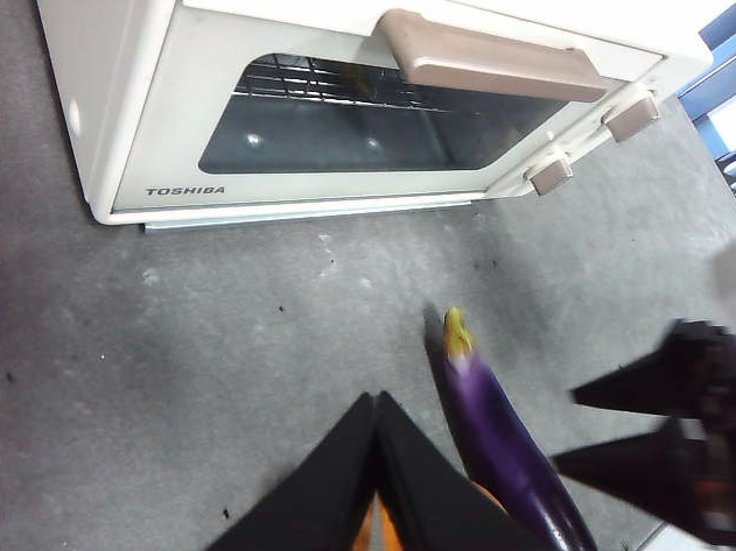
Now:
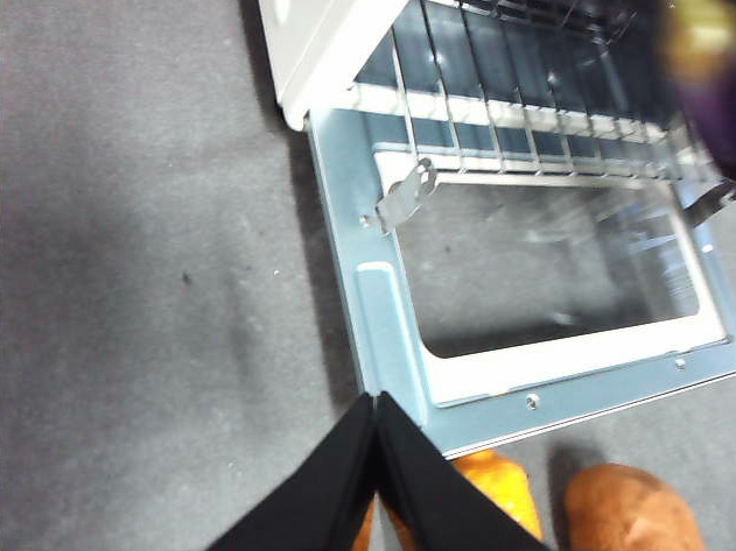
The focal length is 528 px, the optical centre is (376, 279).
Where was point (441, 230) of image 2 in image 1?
[273, 291]
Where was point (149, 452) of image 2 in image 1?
out of view
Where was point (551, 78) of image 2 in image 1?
[365, 144]
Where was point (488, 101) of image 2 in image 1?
[302, 174]
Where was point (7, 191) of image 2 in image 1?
out of view
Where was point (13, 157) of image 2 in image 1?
out of view
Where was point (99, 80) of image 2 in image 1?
out of view
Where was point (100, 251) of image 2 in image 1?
out of view
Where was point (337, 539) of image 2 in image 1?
on the gripper
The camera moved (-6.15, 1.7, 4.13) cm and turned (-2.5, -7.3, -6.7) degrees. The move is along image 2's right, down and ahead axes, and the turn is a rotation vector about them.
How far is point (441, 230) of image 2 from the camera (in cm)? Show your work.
Match in image 1: (273, 291)
Lens distortion: small
With the camera's turn undone = (273, 291) rotated by (2.5, 7.3, 6.7) degrees = (342, 260)
Parallax in x = 342 - 441 = -99 px
Pixels from centre = 342 - 376 = -34 px
Depth = (focal length · move right - pixels from centre · move ahead) / parallax = (528 · (-6.15) - (-34) · 4.13) / (-99) = (-3247.2 - (-140.42)) / (-99) = -3106.78 / (-99) = 31.4 cm
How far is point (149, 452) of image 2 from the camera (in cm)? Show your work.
Match in image 1: out of view, so can't triangulate
Depth by eye ≈ 20.7 cm
